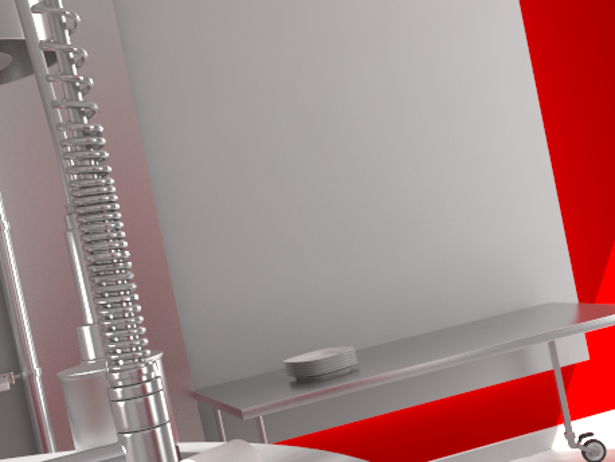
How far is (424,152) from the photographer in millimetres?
4864

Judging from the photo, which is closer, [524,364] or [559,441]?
[524,364]

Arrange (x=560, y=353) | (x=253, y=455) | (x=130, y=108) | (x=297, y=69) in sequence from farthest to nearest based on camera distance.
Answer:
(x=560, y=353)
(x=297, y=69)
(x=130, y=108)
(x=253, y=455)

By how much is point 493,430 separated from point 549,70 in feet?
5.33

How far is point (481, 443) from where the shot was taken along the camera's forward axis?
522cm

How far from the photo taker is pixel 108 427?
6.48 ft

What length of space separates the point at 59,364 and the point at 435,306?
5.03ft

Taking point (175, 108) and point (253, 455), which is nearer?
point (253, 455)

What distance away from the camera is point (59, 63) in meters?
0.87

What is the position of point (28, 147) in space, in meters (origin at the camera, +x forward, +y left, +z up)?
(4.31, 1.01, 0.30)

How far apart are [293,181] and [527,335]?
1.12m

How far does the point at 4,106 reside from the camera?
4284mm

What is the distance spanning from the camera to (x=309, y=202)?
4.70 metres

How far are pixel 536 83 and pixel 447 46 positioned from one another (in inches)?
25.4

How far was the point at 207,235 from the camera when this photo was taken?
15.0 ft

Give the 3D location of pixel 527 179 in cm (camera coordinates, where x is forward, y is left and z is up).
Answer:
(500, -91, 21)

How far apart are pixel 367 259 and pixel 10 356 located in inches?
56.8

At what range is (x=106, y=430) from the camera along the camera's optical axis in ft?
6.49

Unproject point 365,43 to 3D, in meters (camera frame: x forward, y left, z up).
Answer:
(4.80, -0.23, 0.75)

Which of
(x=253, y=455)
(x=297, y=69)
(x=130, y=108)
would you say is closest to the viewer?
(x=253, y=455)

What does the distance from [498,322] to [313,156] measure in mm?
972

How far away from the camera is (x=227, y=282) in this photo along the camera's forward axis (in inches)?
181

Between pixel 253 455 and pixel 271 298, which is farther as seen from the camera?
pixel 271 298
